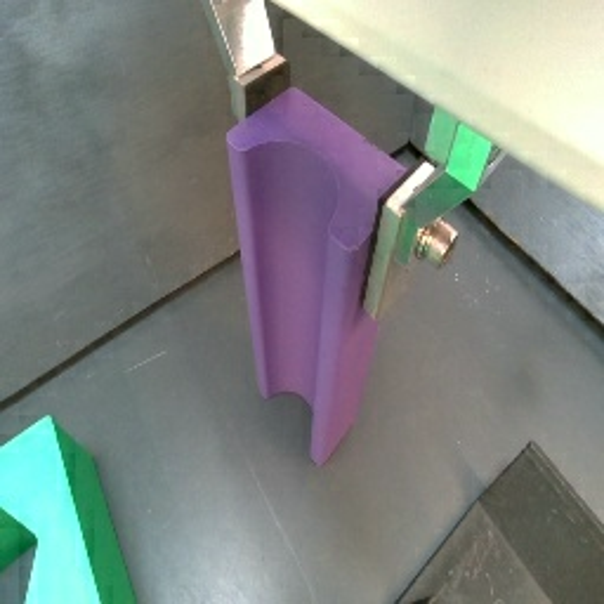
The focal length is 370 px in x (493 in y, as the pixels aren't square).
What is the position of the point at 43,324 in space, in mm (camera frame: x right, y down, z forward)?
(-167, 10, 243)

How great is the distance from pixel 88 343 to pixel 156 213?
83mm

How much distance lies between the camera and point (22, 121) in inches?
8.95

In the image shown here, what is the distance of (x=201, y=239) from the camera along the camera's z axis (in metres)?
0.283

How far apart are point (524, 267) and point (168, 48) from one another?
30.4 centimetres

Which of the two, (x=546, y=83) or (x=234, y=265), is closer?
(x=546, y=83)

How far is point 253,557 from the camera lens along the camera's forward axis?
8.16 inches

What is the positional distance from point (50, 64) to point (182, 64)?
0.082 m

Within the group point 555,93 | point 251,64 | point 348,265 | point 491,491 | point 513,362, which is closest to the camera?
point 555,93

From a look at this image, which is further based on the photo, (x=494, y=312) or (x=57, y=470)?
(x=494, y=312)

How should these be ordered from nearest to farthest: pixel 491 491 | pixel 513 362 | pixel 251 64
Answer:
pixel 251 64 → pixel 491 491 → pixel 513 362

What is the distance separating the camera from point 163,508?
218 mm

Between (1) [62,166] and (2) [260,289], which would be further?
(1) [62,166]

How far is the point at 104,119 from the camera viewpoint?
24.6 centimetres

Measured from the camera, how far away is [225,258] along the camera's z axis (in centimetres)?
29.2

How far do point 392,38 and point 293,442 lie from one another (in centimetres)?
19.6

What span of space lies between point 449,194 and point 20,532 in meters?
0.237

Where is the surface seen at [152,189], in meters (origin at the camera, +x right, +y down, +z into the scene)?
(-0.102, -0.061, 0.263)

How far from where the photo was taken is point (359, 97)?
0.329 m

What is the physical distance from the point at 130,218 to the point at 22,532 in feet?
0.504

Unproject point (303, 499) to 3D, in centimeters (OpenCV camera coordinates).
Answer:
(0.5, 8.8, 22.2)

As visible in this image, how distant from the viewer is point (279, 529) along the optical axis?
0.702 feet

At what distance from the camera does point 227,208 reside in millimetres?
289
